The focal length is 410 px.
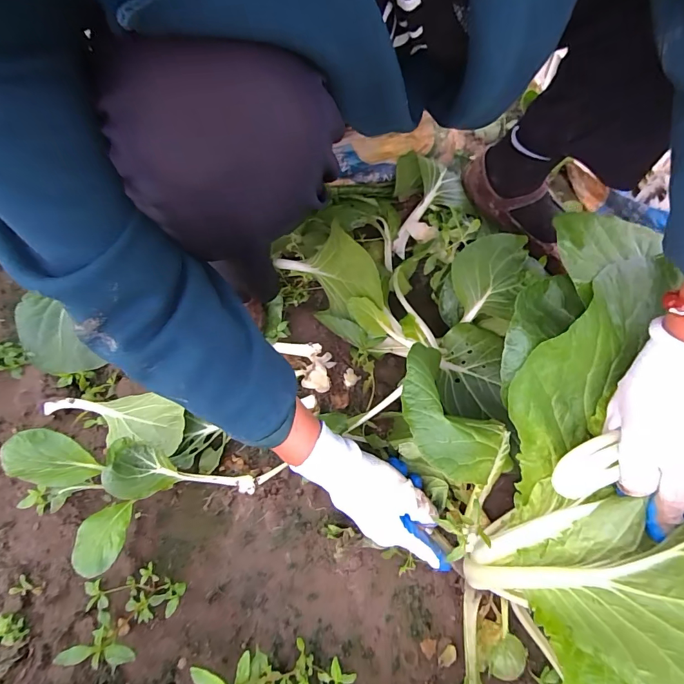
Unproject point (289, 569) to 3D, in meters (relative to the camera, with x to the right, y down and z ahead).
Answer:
(-0.055, 0.244, 0.430)

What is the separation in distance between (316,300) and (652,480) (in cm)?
42.4

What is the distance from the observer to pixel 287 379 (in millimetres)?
347

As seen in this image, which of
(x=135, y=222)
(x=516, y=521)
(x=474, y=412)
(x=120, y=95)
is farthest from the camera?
(x=474, y=412)

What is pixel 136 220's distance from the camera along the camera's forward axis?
9.62 inches

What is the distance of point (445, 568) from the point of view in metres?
0.407

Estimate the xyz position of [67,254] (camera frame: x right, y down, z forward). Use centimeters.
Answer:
(-15.5, -4.9, 24.0)

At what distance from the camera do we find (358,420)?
0.448m

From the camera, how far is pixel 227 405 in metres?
0.314

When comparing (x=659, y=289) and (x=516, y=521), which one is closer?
(x=659, y=289)

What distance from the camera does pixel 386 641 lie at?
0.396 m

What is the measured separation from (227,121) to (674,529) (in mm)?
401

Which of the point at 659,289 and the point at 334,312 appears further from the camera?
the point at 334,312

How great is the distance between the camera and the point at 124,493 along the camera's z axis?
40.3cm

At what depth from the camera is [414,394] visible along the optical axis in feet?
1.171

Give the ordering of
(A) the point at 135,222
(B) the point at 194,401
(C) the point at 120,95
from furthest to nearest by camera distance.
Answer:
(B) the point at 194,401
(A) the point at 135,222
(C) the point at 120,95

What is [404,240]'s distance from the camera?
0.601 metres

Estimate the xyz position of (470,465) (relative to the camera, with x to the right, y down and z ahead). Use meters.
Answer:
(0.111, 0.107, 0.343)

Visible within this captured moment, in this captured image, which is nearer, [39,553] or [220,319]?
[220,319]

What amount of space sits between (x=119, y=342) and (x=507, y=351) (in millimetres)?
284

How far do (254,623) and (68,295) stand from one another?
369 millimetres

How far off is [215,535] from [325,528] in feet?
0.412

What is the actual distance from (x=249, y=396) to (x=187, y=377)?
47 mm
